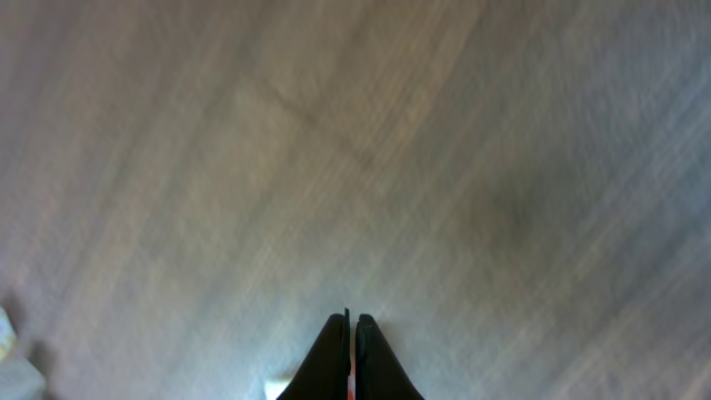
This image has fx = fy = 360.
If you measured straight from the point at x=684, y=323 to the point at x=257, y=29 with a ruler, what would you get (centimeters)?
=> 21.9 cm.
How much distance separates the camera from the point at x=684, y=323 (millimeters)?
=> 113 mm.
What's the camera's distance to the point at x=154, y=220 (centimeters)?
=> 21.1 cm.
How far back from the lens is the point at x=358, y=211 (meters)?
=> 0.160 m.
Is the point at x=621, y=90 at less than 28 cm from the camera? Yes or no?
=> Yes.
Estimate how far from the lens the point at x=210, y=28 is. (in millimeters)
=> 207 mm.
